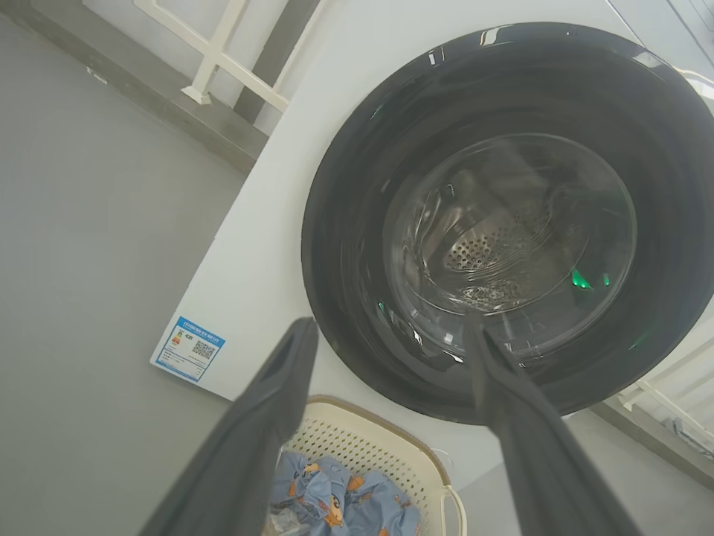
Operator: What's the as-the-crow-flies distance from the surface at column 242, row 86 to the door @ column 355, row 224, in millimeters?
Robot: 1140 mm.
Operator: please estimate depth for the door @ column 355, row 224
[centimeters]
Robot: 41.5 cm.
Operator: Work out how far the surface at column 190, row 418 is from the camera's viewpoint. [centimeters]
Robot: 56.7 cm.
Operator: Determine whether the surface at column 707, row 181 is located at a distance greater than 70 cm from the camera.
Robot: No.
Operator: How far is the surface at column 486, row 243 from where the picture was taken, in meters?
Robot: 0.477 m.
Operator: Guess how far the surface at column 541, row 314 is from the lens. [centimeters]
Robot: 49.8 cm.
